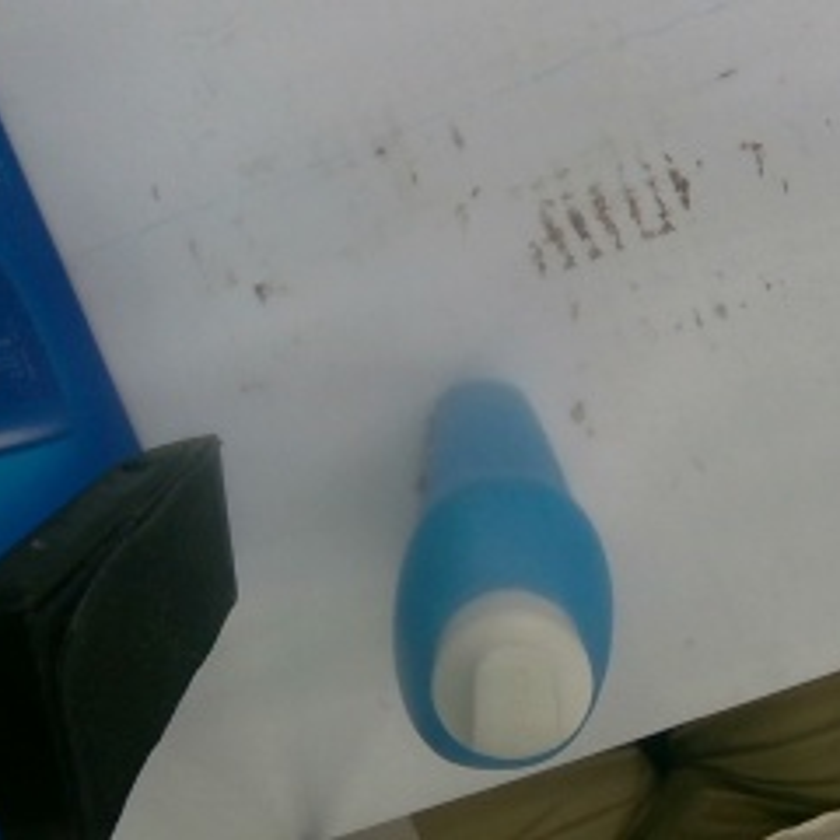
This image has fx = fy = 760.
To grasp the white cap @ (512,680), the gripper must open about 0.031 m.
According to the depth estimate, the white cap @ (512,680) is 0.148 m from the camera.
